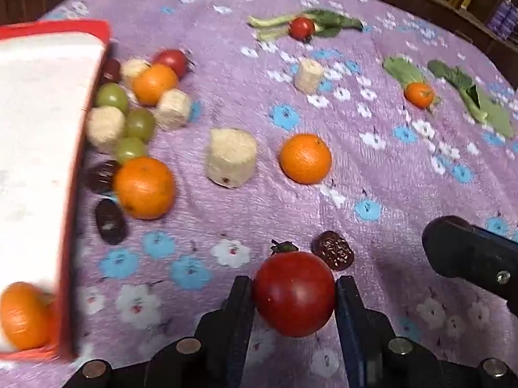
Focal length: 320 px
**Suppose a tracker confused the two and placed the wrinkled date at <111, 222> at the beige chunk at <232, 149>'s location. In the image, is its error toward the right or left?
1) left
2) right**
2

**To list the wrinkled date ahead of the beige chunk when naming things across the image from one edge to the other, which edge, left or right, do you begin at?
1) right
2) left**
2

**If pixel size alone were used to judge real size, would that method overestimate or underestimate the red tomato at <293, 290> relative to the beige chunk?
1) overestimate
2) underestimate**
1

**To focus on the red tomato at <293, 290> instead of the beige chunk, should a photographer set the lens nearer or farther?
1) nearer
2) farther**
1

